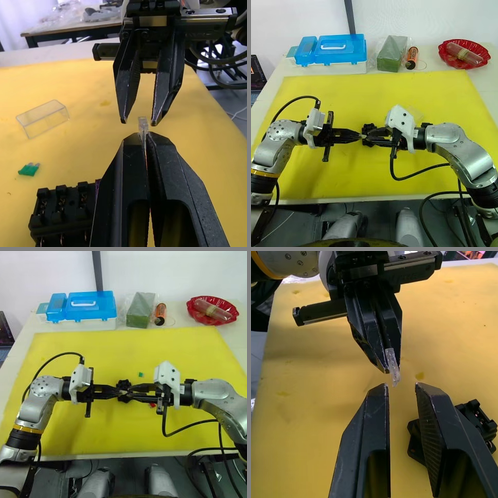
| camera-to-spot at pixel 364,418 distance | 0.071 metres. |
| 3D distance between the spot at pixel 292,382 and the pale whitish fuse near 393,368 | 0.163 metres. |
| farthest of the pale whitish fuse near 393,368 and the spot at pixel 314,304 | The spot at pixel 314,304. |
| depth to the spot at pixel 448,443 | 0.061 metres. |
